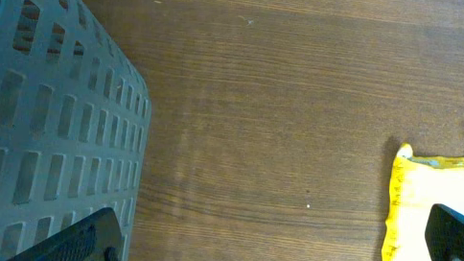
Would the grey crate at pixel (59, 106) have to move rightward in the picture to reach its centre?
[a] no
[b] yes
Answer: b
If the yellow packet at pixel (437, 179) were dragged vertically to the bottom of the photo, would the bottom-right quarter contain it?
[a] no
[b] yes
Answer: b
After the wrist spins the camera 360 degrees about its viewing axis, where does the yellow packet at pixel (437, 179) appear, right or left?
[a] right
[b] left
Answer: a
